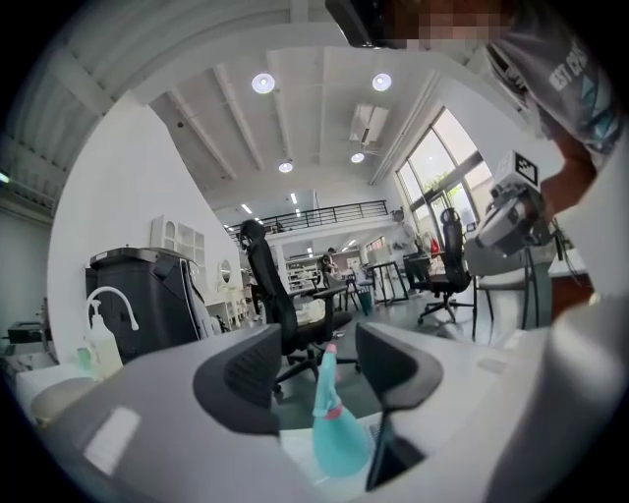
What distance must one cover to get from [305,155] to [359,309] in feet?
22.626

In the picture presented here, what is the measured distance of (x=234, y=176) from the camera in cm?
641.0

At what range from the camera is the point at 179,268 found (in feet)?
2.404

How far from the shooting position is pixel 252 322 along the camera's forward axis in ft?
9.748

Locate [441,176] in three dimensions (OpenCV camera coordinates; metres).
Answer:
(4.018, -2.430, 3.700)

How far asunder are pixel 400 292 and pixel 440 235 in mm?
3133

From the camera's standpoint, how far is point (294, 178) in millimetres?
6910

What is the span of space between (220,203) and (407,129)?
8.593 meters

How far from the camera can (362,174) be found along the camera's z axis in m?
7.115

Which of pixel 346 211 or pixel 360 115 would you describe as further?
pixel 346 211

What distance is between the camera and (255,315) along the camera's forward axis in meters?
3.536

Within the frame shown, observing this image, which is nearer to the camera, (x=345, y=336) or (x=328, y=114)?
(x=345, y=336)

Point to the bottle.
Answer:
(338,436)

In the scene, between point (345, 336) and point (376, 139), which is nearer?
point (345, 336)

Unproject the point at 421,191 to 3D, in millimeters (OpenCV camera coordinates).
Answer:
(3844, -2239, 4683)

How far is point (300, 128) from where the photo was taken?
4.854 m

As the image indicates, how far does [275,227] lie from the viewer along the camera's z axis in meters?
6.861

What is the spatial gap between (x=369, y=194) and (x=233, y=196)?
22.469 ft
